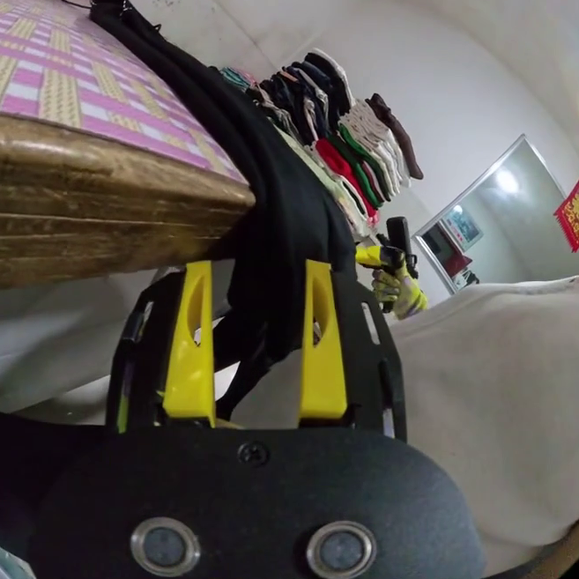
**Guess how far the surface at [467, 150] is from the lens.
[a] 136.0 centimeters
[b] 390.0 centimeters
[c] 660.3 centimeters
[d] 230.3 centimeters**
[a] 136.0 centimeters

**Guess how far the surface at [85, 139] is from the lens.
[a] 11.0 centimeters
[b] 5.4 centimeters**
[b] 5.4 centimeters

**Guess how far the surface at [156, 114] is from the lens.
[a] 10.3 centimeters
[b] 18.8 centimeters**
[a] 10.3 centimeters

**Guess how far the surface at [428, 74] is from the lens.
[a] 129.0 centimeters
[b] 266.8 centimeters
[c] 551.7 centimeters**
[a] 129.0 centimeters

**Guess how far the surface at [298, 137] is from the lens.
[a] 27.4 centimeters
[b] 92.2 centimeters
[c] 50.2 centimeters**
[b] 92.2 centimeters

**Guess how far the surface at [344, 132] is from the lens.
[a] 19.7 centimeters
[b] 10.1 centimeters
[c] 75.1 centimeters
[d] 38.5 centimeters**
[c] 75.1 centimeters

